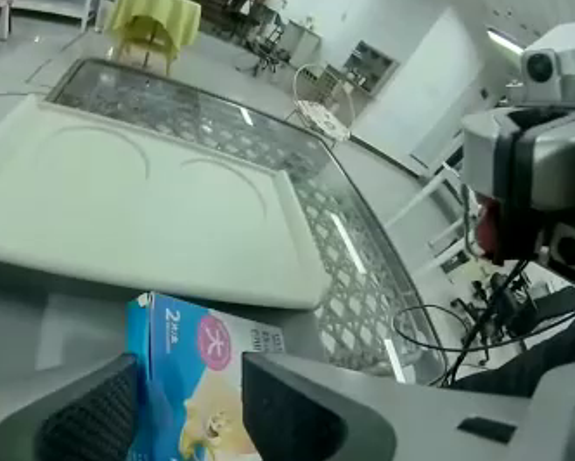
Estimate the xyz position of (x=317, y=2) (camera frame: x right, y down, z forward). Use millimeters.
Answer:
(920, -4349, 4313)

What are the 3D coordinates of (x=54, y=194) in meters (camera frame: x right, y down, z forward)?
(-0.127, -0.020, 0.105)

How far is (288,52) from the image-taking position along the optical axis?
4.549 meters

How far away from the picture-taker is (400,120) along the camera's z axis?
150.90 inches

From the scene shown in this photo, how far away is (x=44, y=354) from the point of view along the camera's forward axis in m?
0.104

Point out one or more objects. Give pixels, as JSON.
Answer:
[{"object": "small package", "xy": [187, 389]}]

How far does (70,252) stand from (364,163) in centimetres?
354.6

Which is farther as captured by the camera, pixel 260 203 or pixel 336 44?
pixel 336 44

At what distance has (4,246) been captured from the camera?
0.073 m

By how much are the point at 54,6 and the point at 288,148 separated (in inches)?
134.07

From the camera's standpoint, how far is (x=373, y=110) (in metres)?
3.693

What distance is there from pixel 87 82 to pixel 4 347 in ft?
1.343

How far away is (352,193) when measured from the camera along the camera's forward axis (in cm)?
58.1

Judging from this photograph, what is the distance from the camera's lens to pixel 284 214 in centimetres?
22.9

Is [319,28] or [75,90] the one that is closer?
[75,90]

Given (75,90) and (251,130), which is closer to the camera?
(75,90)

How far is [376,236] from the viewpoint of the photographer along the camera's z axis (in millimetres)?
522

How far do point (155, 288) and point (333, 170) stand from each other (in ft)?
1.749
